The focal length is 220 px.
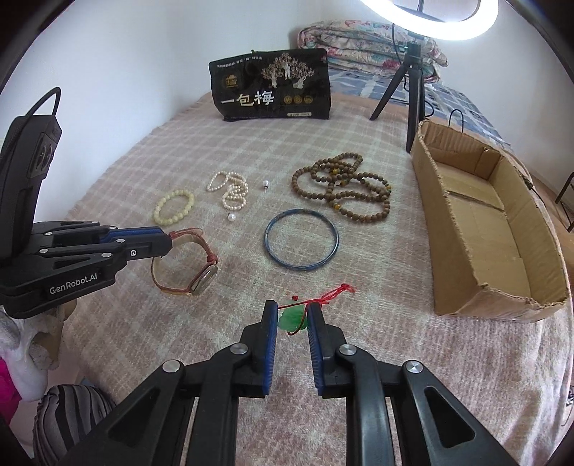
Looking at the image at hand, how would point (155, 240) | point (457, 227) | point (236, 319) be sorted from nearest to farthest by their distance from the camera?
point (457, 227), point (155, 240), point (236, 319)

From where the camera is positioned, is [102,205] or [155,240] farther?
[102,205]

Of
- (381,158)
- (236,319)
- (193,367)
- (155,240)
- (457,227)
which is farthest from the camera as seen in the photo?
(381,158)

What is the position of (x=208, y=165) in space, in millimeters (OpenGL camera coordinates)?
(-119, 125, -299)

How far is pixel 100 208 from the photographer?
0.284m

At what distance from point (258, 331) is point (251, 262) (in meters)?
0.115

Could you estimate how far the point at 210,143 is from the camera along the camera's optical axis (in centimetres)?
34.2

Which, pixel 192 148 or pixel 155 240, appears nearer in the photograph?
pixel 155 240

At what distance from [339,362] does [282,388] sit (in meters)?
0.091

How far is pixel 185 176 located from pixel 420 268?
0.321 m

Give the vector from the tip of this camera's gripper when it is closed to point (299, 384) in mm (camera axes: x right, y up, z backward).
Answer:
(7, -60, -7)

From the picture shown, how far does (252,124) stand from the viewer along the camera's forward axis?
37.1cm

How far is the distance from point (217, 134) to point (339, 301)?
36.5cm

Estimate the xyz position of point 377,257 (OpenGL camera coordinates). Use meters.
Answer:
(0.080, -0.008, -0.189)

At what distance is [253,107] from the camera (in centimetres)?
37.2

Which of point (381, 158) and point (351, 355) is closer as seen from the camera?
point (351, 355)

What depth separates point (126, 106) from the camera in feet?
1.113

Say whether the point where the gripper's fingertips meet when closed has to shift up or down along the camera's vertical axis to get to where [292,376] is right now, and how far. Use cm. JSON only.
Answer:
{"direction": "down", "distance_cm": 5.6}

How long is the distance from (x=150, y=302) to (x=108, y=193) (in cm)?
28.9

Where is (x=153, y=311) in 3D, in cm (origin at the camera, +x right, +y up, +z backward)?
(-13.0, -6.0, -17.7)

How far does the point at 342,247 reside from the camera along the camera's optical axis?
0.199 meters

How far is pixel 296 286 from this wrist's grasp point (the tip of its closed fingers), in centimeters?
5.3

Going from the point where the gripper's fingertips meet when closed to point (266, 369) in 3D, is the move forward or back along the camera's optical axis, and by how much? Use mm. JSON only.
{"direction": "back", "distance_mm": 61}

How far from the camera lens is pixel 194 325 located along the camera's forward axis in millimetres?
168

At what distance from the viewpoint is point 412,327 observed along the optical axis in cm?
14.9

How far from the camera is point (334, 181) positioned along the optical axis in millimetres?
244

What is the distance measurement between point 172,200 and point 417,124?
0.396 metres
